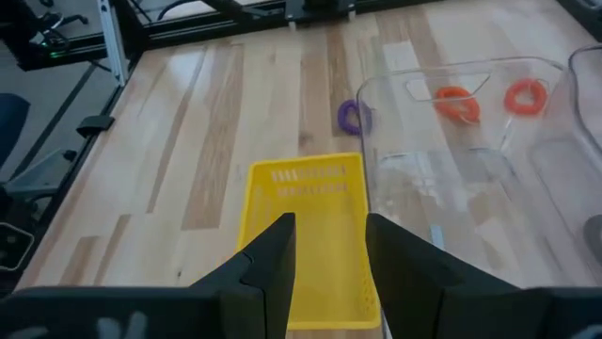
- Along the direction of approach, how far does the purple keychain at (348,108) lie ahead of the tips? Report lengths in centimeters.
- 31.5 cm
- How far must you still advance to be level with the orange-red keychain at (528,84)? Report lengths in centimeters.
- 29.6 cm
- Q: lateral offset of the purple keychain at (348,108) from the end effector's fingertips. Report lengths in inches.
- 2.0 in to the right
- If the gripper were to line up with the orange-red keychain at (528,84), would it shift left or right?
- Right
